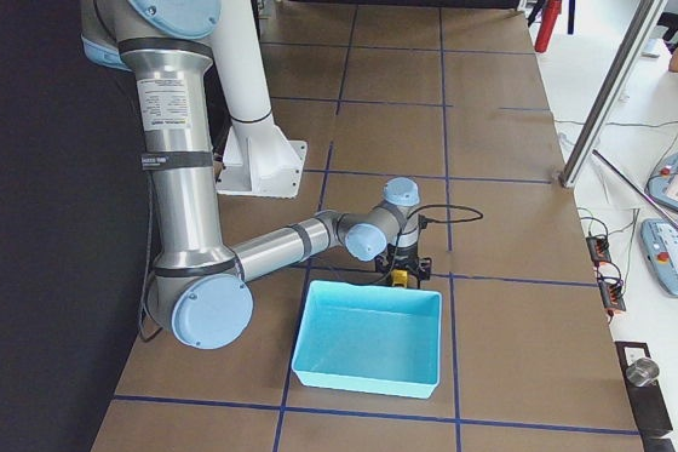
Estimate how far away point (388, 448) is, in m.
0.973
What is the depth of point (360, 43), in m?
1.959
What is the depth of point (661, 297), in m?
1.320
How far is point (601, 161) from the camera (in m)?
1.653
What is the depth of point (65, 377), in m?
1.016
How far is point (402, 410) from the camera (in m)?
1.020
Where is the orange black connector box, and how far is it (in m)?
(598, 247), 1.380 m
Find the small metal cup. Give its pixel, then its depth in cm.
(643, 371), 109.1 cm
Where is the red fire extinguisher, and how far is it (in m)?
(549, 17), 2.013 m
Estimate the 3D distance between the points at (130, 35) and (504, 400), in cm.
96.6
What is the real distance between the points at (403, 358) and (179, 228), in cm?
63.7
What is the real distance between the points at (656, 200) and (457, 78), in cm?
87.6
